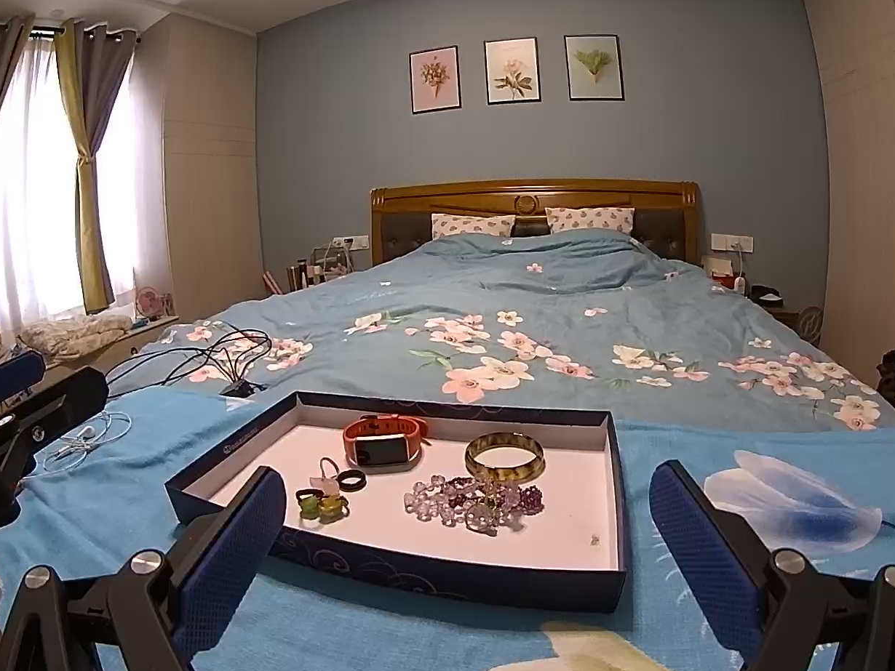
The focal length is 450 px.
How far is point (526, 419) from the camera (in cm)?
37.0
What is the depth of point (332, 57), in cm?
234.0
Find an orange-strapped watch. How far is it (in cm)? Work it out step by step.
Pixel: (375, 440)
Opposite edges: (343, 440), (422, 440)
Apparent size = 422 - 343 = 79 px
True size ≈ 6.3 cm
Distance = focal length * true size / apparent size = 450 * 6.3 / 79 = 35.9 cm
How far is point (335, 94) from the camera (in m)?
2.410
